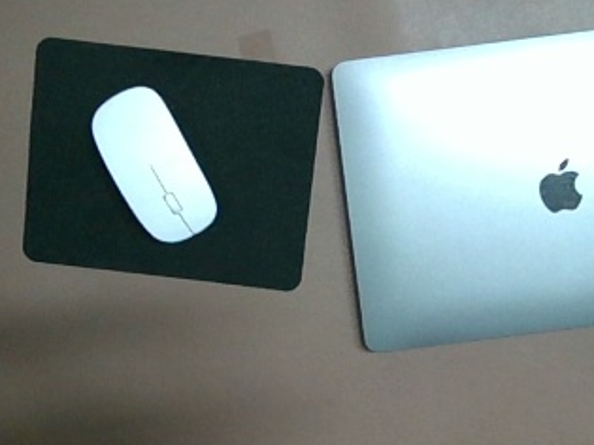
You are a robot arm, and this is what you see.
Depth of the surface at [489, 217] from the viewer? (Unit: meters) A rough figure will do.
0.52 m.
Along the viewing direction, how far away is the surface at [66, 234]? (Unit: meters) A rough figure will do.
0.54 m.
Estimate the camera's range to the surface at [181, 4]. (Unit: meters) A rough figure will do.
0.53 m.
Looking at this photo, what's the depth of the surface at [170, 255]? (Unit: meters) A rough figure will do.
0.54 m.
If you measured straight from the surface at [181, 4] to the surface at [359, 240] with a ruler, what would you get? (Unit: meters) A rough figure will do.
0.21 m.
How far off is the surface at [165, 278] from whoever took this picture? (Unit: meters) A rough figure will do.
0.54 m.
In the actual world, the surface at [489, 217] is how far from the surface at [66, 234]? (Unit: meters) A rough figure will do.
0.31 m.
